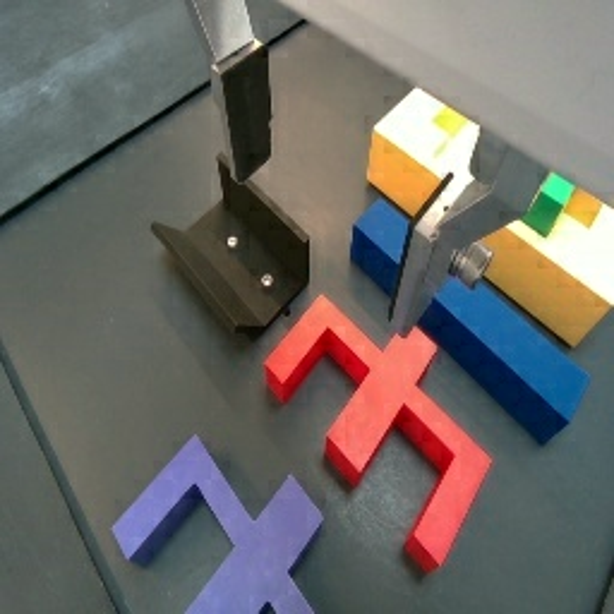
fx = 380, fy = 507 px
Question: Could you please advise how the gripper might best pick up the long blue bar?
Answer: Grip it across its narrow width.

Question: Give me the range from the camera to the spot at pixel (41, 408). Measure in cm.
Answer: The spot at pixel (41, 408) sits about 30.8 centimeters away.

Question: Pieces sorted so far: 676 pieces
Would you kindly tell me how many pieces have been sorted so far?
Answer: 676 pieces

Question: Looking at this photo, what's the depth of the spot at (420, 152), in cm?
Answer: About 35.6 centimeters from the camera.

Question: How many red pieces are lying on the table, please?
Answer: There is one red piece on the table.

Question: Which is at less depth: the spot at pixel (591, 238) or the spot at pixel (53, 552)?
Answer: It's the spot at pixel (53, 552).

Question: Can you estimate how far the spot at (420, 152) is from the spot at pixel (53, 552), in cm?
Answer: Just about 38.2 centimeters.

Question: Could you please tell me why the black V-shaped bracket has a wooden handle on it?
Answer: The black bracket has no wooden handle; it just has two small screws visible in it.

